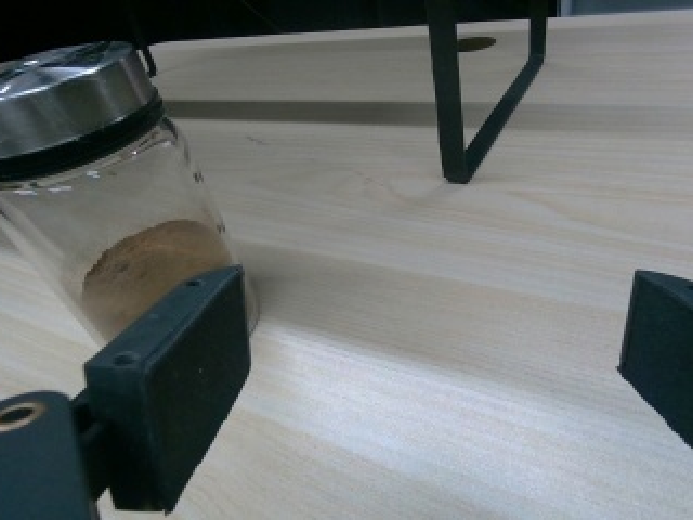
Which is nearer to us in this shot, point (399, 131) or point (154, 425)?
Point (154, 425) is nearer.
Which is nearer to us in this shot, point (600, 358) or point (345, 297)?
Point (600, 358) is nearer.
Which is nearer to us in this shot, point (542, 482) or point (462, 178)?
Point (542, 482) is nearer.
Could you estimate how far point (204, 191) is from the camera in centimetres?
Maybe 20.1 centimeters.
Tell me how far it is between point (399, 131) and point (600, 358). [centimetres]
I get 28.3 centimeters.
